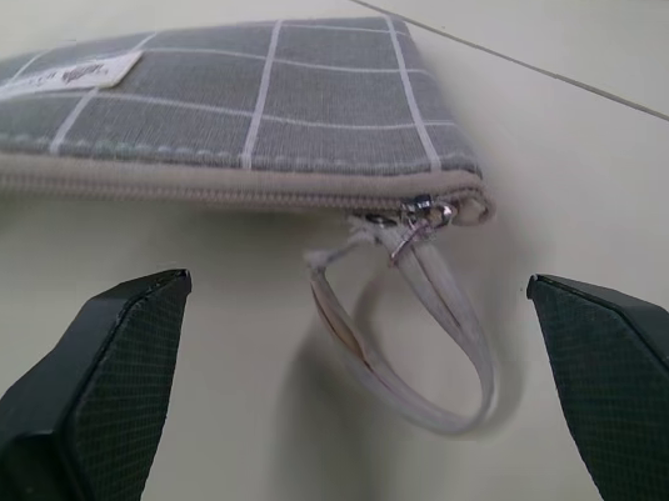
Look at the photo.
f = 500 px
Query: I want the one farther from the camera, the surface at (x=649, y=460) or the surface at (x=260, y=33).
Result: The surface at (x=260, y=33).
Query: Quick one: depth of the surface at (x=633, y=495)?
Result: 6.9 centimeters.
Query: does the surface at (x=358, y=25) sit further than 9.8 centimeters away from the lens
Answer yes or no.
Result: Yes.
Query: The surface at (x=294, y=312) is how far from the surface at (x=358, y=25)?
Result: 10.4 centimeters.
Query: Tell me the distance from the viewpoint to the surface at (x=96, y=446).
Result: 5.9 centimeters.
Query: So how far away from us is the surface at (x=215, y=58) in this picture?
Result: 13.7 centimeters.
Query: Give me the range from the camera to the surface at (x=294, y=312).
Result: 12.8 centimeters.
Query: How much is the distance from the surface at (x=633, y=495) to the surface at (x=260, y=33)?
Result: 14.8 centimeters.
